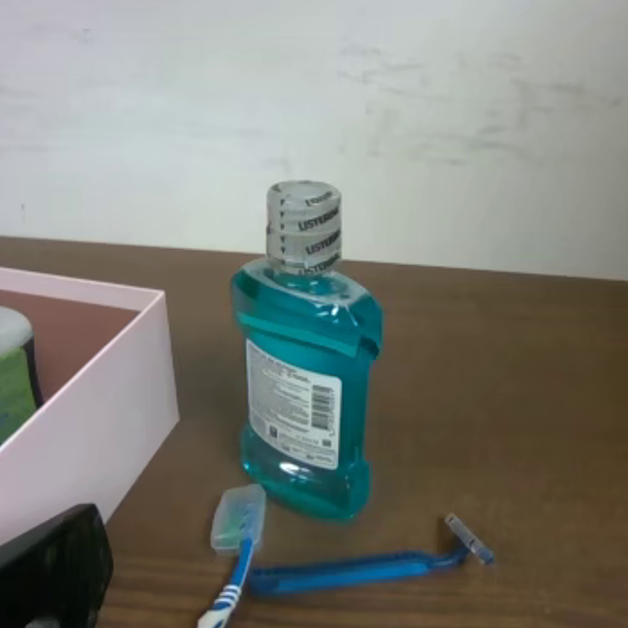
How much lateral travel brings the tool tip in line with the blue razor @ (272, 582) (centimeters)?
Should be 5.5 cm left.
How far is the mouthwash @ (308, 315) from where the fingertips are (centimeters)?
About 16.7 cm from the mouthwash @ (308, 315).
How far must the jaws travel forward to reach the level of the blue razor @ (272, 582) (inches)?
About 4.8 in, forward only.
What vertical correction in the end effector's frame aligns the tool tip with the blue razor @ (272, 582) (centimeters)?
In gripper coordinates, the vertical correction needed to align with the blue razor @ (272, 582) is 15.1 cm down.
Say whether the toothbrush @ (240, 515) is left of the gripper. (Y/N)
Y
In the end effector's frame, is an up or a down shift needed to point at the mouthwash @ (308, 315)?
In the end effector's frame, the vertical direction toward the mouthwash @ (308, 315) is down.
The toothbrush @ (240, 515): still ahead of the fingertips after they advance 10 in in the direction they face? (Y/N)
N
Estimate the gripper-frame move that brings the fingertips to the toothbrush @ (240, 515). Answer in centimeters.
It's 7.8 cm left, 14.5 cm down and 16.0 cm forward.
